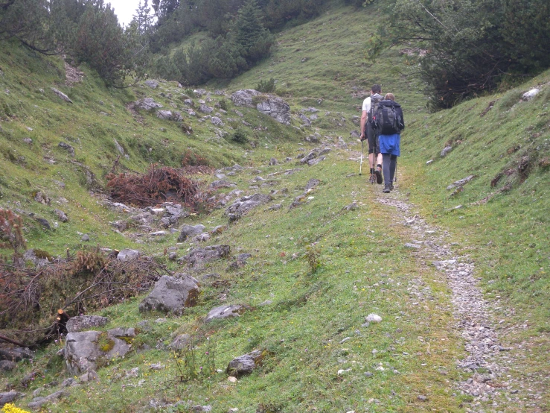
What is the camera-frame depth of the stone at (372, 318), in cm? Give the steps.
Edges: (365, 318), (382, 318)
Physical size across the view ≈ 23.3 cm
Size in pixels = 382 - 365 = 17 px
Focal length ≈ 490 px
Depth = focal length · physical size / size in pixels = 490 · 23.3 / 17 = 671.6 cm
